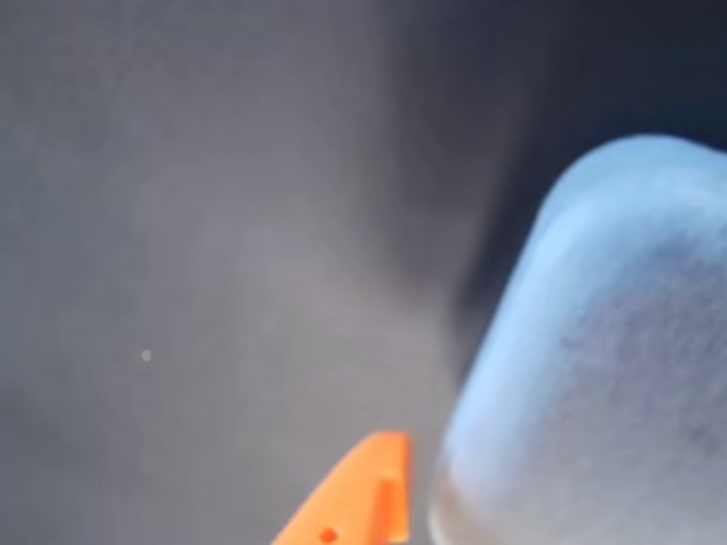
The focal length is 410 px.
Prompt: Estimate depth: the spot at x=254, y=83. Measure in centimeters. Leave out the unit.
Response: 10.9

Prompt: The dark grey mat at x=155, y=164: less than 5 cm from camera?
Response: no

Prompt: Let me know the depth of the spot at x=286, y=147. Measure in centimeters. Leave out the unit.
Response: 11.3

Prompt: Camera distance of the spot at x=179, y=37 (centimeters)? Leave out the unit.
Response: 10.9

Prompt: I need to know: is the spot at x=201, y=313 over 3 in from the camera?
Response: yes

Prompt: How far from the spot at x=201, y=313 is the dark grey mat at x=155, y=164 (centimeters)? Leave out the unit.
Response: 4.8

